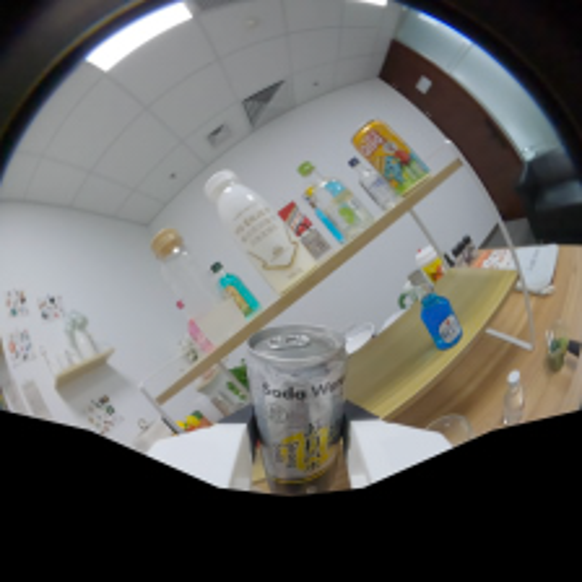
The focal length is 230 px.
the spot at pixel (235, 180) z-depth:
222 mm
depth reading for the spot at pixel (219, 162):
1987 mm
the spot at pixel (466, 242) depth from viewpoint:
594 mm
